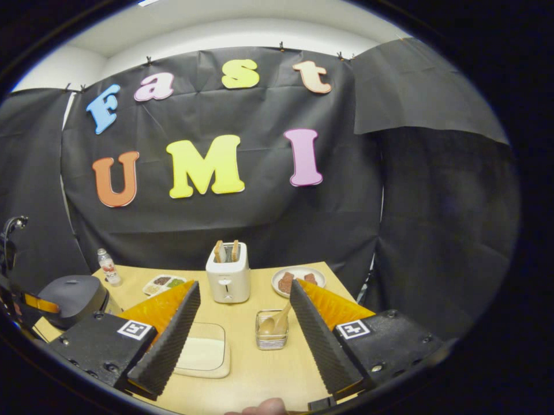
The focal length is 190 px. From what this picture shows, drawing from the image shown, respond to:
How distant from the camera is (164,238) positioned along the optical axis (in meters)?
0.776

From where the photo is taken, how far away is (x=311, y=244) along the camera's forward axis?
0.945 metres

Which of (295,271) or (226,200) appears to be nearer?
(295,271)

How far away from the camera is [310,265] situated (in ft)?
2.519

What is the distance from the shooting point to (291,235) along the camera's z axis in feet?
3.010

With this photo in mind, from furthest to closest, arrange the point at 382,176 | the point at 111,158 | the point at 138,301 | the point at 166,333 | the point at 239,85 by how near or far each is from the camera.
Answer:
the point at 382,176 → the point at 239,85 → the point at 111,158 → the point at 138,301 → the point at 166,333

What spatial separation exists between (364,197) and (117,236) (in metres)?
1.367

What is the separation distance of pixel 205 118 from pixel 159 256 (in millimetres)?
835

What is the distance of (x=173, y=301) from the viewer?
0.304 ft

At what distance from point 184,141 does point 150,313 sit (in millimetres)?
899

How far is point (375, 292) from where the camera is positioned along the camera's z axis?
0.934 meters

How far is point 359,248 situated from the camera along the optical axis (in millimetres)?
994

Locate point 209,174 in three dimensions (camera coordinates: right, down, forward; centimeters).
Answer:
(-30.8, -17.5, 81.4)

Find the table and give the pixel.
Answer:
(254, 374)

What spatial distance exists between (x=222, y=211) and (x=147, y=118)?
70.1 cm

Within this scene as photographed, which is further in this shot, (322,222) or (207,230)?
(322,222)

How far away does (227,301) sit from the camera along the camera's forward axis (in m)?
0.512

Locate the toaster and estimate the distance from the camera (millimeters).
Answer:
[228, 275], 499 millimeters

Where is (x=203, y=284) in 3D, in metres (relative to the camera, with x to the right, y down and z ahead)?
(-0.276, 0.345, 0.628)

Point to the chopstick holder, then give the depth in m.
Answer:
(271, 331), 0.333 m

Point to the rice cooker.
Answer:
(72, 291)
